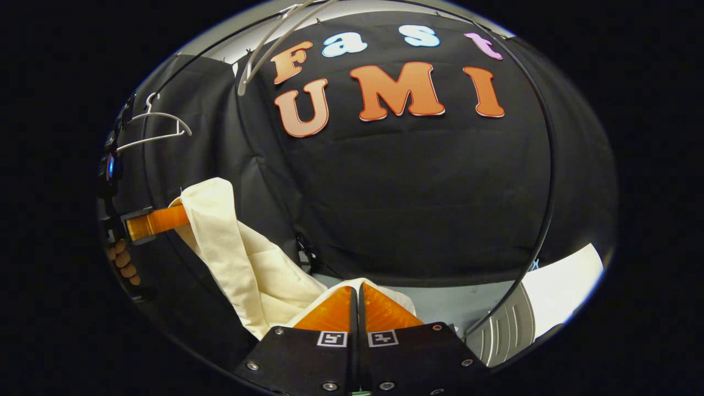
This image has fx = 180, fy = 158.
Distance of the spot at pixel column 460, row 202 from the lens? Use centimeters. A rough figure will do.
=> about 75 cm
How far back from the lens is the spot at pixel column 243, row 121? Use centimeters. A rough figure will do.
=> about 80 cm
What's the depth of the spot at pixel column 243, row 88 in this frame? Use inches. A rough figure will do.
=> about 29 in
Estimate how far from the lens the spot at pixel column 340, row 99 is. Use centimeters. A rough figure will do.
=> about 72 cm
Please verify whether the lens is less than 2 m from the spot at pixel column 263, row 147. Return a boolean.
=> true
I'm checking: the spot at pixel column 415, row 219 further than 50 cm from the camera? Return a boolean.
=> true
